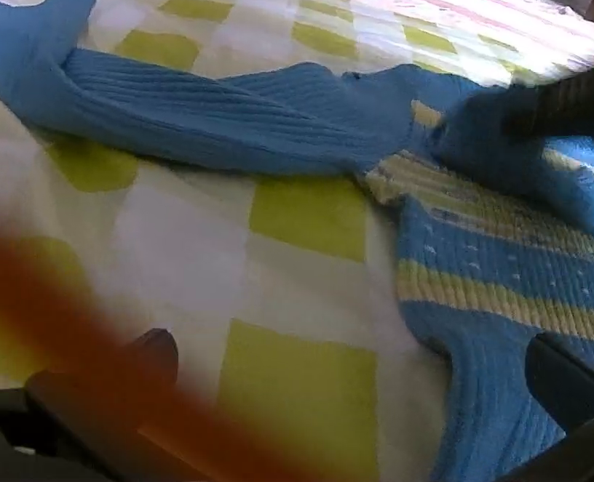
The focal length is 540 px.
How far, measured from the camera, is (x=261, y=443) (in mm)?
160

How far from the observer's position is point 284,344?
0.193 m

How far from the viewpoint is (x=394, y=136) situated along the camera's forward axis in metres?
0.305

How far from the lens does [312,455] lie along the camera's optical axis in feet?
0.528

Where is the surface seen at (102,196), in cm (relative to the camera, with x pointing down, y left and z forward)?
(-1.8, 8.4, 22.2)

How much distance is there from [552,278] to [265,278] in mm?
150

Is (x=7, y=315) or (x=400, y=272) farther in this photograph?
(x=400, y=272)

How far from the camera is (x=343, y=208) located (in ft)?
0.872

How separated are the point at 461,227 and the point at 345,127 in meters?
0.083

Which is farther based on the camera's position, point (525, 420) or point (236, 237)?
point (236, 237)

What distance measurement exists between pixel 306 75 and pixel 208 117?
8.1 cm

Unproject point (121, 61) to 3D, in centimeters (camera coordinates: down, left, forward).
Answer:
(-9.8, 9.9, 28.0)

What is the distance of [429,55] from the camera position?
48.4cm

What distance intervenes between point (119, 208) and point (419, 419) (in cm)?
14.5

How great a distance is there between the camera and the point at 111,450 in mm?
72

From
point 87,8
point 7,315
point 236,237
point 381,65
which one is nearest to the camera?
point 7,315

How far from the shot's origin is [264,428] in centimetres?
16.5

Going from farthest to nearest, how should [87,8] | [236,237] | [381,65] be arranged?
1. [381,65]
2. [87,8]
3. [236,237]

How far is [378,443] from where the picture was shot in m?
0.170

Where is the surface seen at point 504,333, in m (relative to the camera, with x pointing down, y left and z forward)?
(0.041, -0.089, 0.221)

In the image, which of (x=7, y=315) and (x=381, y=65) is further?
(x=381, y=65)

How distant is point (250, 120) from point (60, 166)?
98 millimetres

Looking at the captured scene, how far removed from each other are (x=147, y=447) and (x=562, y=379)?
0.088 meters
